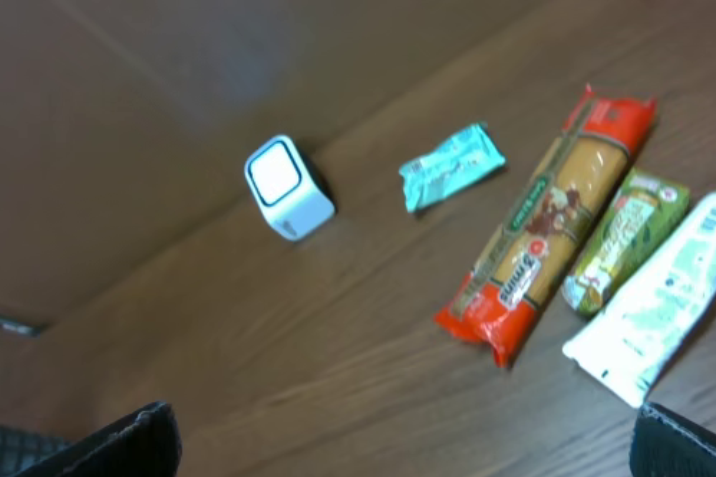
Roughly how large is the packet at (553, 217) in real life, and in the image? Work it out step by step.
Physical size ≈ 29.7 cm
Endpoints: (472, 341), (632, 99)
Size in pixels = √((632 - 472)² + (341 - 99)²) = 290 px
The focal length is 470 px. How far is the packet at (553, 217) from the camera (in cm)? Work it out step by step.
Depth = focal length × physical size / size in pixels = 470 × 29.7 / 290 = 48.1 cm
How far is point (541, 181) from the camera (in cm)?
49.3
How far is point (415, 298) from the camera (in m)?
0.547
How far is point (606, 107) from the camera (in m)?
0.485
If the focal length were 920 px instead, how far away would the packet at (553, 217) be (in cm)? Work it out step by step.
Depth = focal length × physical size / size in pixels = 920 × 29.7 / 290 = 94.2 cm
